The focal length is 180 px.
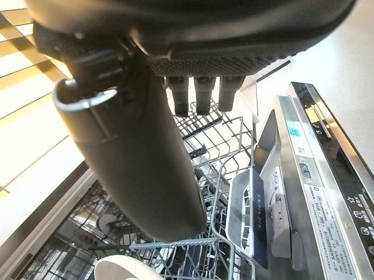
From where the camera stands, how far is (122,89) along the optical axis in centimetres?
5.0

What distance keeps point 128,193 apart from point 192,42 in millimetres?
54

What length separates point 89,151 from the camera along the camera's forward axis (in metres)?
0.06

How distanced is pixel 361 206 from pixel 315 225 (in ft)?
0.21

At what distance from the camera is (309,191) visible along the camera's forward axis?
22.1cm

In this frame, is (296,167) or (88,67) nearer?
(88,67)

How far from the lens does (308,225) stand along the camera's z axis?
7.83 inches

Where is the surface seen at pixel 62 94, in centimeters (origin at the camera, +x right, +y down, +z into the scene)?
(-3.6, -1.5, 5.1)

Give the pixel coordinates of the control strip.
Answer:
[342, 165]

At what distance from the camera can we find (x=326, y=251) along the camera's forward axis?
0.558ft

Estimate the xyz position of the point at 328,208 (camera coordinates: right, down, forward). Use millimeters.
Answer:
(163, 72, 202)

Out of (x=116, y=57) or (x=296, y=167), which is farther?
(x=296, y=167)

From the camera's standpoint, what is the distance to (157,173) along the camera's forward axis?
65 millimetres

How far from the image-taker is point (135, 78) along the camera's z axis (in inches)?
2.05

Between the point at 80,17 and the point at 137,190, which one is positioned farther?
the point at 137,190

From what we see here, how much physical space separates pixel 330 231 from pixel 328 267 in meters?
0.04

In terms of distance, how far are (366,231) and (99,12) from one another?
0.28 m

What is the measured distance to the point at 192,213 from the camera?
8.3cm
